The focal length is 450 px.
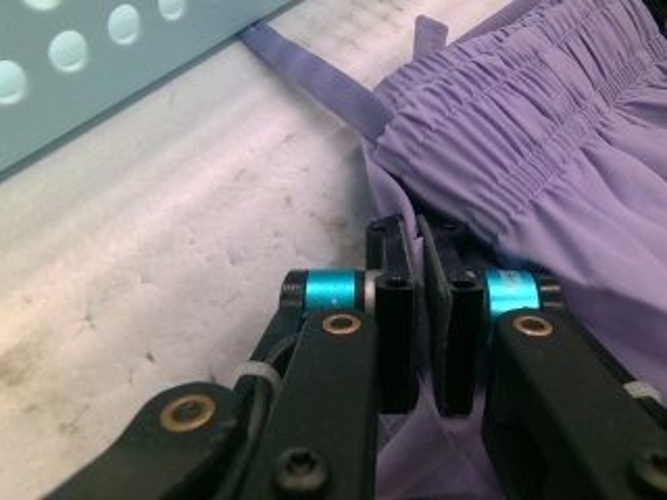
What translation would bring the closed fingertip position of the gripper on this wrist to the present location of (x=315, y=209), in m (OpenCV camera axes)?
(-0.024, -0.013, 0.016)

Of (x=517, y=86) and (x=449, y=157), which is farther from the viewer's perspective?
(x=517, y=86)

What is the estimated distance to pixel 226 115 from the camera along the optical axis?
0.461 feet

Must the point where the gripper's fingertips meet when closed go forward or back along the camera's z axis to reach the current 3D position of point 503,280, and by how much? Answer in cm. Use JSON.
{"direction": "back", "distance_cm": 3.0}

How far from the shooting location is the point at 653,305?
87mm

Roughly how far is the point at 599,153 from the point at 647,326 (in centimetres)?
5.8

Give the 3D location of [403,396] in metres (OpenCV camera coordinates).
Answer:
(0.012, 0.026, 0.080)

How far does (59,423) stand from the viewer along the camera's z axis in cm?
9.4

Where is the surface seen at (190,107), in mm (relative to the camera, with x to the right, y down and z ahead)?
(-43, -43, 140)

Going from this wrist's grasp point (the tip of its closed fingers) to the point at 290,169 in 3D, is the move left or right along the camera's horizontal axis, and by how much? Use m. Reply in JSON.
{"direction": "left", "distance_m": 0.031}

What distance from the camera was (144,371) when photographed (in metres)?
0.100

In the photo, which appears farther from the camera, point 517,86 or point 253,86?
point 253,86

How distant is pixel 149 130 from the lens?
0.134 meters

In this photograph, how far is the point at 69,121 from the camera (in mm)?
130

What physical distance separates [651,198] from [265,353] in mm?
104

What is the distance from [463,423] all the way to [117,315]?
3.09 inches

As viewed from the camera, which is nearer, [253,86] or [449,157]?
[449,157]

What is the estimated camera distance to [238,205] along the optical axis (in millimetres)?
124

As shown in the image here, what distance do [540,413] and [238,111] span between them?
121 millimetres

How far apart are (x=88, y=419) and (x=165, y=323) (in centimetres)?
2.4

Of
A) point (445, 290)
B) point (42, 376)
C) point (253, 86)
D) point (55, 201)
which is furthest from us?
point (253, 86)

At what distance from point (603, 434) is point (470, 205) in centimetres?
5.8

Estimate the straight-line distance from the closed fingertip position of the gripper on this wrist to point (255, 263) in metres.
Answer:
0.039

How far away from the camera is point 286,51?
0.496 feet

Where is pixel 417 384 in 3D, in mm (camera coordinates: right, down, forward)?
(15, 24, 81)

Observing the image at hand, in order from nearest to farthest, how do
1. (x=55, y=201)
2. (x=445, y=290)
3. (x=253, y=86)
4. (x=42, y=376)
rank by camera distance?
(x=445, y=290) < (x=42, y=376) < (x=55, y=201) < (x=253, y=86)

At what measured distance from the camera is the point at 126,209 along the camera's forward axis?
0.394 feet
